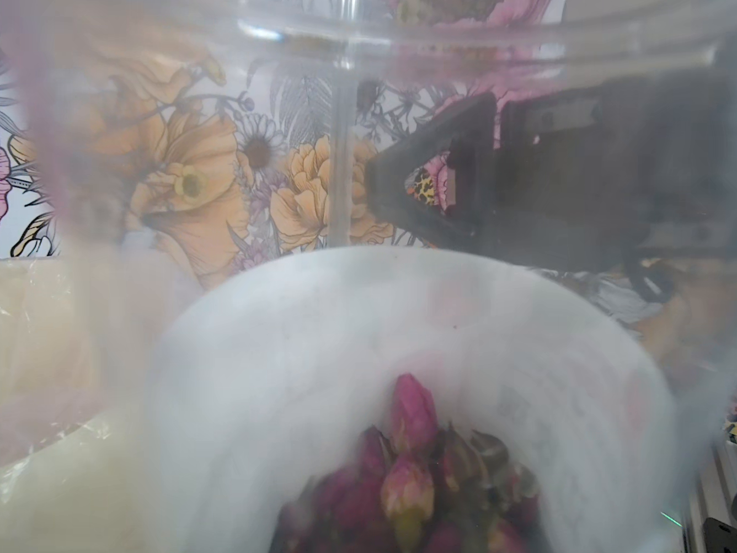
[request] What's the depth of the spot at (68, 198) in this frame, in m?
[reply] I'd say 0.324 metres.
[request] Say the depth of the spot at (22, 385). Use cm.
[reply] Somewhere near 29.7 centimetres.
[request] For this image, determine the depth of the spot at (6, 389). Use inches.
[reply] I'd estimate 11.6 inches.
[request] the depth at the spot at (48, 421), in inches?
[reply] I'd estimate 5.7 inches.
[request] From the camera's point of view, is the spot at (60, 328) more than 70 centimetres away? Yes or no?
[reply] no
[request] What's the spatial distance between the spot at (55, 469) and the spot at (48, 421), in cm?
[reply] I'd say 1.8 centimetres.
